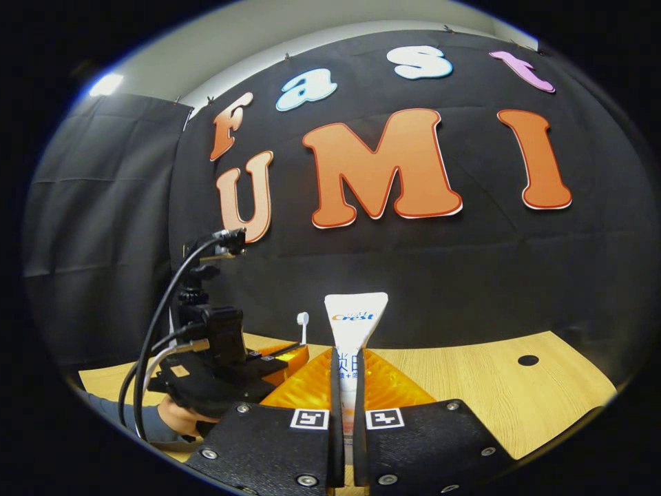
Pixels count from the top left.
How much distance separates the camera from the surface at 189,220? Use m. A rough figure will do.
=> 0.79 m
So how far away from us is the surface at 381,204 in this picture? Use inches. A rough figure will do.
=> 19 in
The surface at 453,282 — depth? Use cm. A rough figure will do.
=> 44 cm
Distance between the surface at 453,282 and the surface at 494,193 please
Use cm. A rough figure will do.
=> 25 cm
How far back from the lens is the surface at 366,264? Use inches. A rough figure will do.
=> 21 in
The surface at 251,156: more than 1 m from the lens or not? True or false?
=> False
